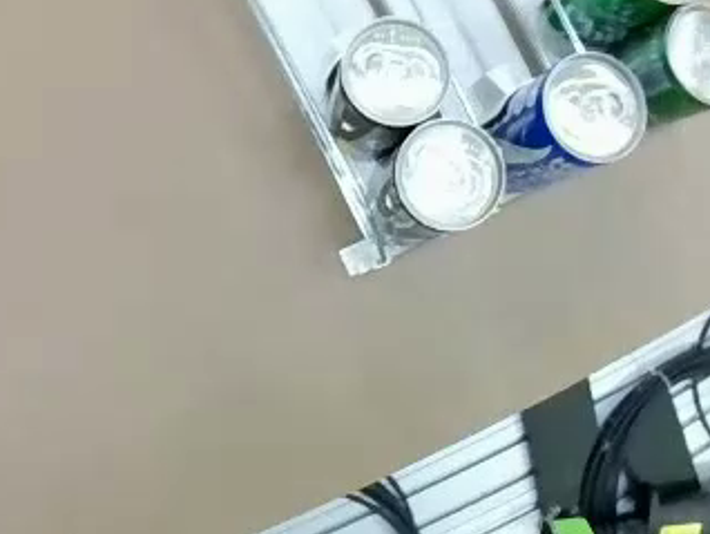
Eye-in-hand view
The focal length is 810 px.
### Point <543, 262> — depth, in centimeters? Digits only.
50.4

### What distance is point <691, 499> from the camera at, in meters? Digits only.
0.632

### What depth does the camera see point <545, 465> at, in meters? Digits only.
0.647

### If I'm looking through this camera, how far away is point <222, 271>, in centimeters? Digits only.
48.1

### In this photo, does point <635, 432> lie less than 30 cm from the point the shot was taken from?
nope

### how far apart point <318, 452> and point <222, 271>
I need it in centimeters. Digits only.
12.6

